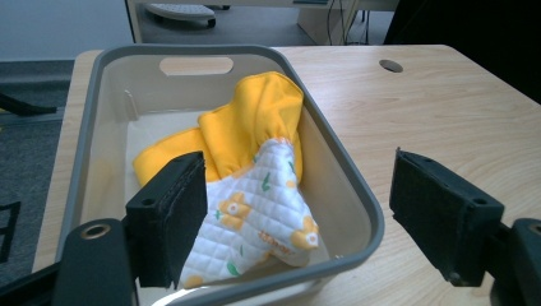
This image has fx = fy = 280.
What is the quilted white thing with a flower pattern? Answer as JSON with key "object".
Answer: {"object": "cloth"}
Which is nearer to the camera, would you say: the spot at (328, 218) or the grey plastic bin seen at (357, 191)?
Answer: The grey plastic bin seen at (357, 191)
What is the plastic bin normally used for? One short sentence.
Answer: It is used for storing or carrying things.
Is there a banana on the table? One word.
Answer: No
